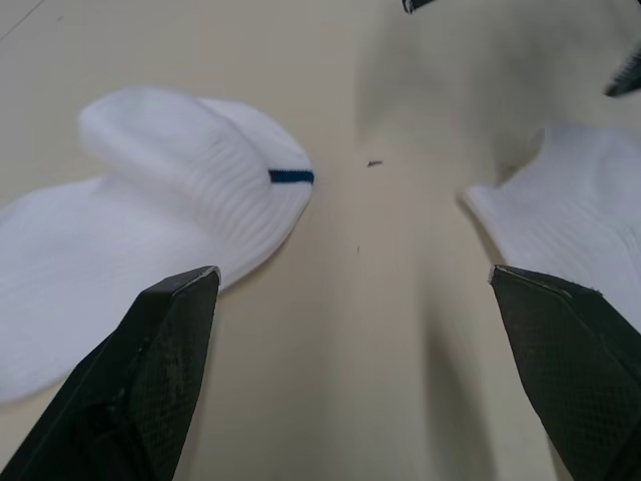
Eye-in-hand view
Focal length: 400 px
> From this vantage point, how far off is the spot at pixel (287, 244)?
16.9cm
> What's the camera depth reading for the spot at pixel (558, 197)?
16.4cm
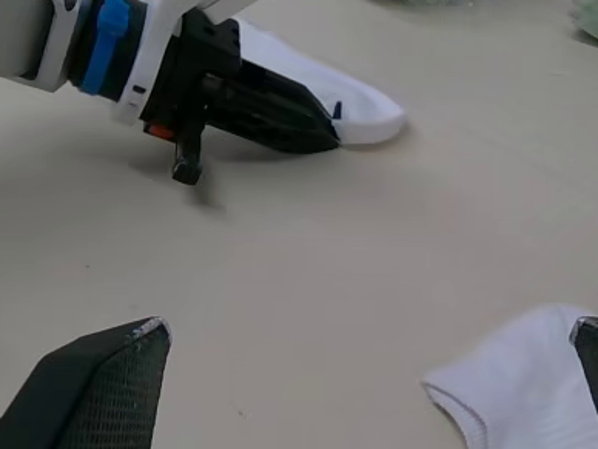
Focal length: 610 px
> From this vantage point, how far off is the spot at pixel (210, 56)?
29.0cm
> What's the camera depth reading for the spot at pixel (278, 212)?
30.7cm
